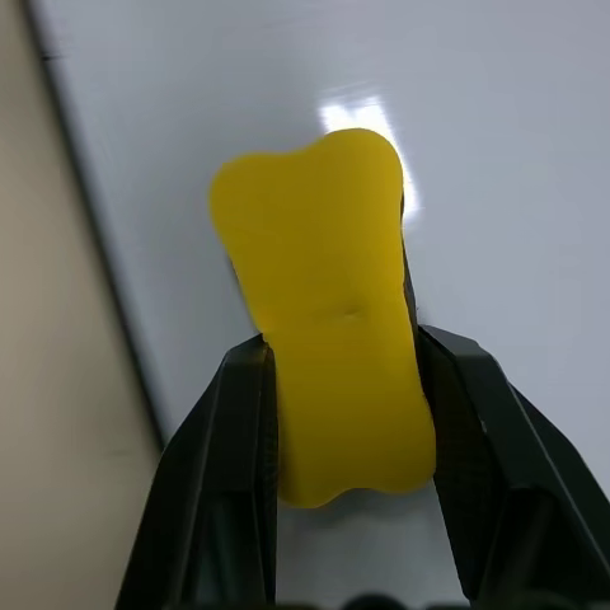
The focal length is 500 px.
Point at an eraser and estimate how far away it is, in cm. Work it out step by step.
Pixel: (329, 336)
Edges: (296, 151), (380, 491)
Size in the image = √((380 - 296)² + (491 - 151)²) = 350 px
Actual size ≈ 6.0 cm
Distance = focal length × actual size / size in the image = 500 × 6.0 / 350 = 8.6 cm
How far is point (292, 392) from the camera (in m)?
0.085
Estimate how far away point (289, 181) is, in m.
0.089
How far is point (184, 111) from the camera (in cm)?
11.0
